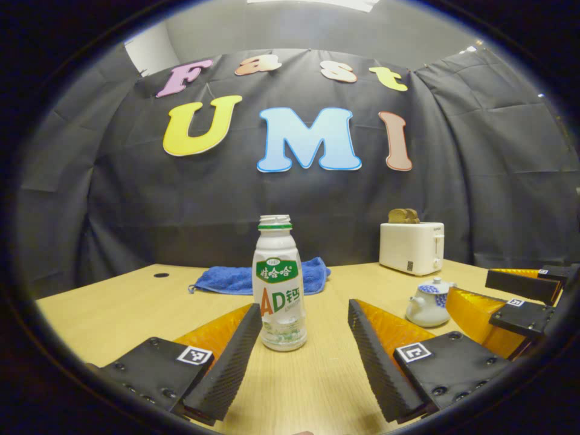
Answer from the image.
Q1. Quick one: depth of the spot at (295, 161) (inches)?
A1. about 26.2 in

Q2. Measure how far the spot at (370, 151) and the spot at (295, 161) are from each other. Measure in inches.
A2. about 12.0 in

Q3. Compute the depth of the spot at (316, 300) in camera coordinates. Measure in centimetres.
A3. about 37.7 cm

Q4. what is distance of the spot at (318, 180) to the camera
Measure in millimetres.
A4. about 666 mm

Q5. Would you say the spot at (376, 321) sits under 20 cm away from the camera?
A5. yep

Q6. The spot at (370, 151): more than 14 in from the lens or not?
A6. yep

